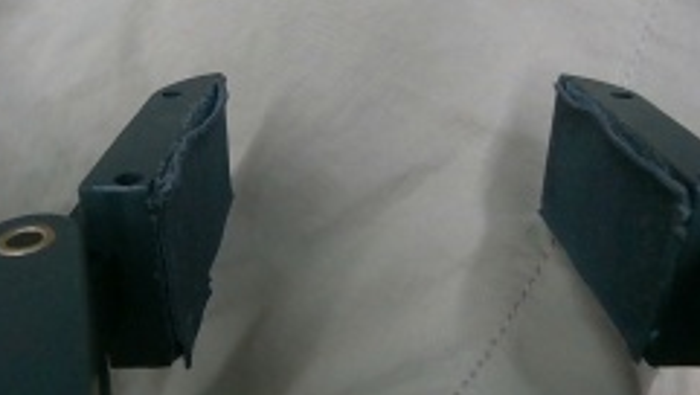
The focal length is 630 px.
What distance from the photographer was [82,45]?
0.418 ft

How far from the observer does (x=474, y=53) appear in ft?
0.386

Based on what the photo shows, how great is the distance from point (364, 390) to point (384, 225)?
0.027m

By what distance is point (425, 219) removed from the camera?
0.354ft

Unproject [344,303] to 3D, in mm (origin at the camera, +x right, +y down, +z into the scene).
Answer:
(-1, 17, 106)

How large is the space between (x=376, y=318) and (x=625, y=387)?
3.8 cm

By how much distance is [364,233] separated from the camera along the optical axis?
0.109m

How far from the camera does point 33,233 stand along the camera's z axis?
75 millimetres

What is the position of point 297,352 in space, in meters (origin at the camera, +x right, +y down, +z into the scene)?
(-0.009, 0.025, 0.105)

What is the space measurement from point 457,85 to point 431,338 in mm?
44

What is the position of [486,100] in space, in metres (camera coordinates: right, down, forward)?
(0.024, -0.017, 0.111)

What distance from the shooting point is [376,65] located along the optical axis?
0.117 m

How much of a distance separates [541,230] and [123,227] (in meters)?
0.066

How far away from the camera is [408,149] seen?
0.366ft

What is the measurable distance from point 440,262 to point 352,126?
0.029m

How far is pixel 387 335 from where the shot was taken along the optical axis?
10.4 centimetres

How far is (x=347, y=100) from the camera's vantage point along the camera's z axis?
116 mm

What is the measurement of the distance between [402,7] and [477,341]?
2.73 inches
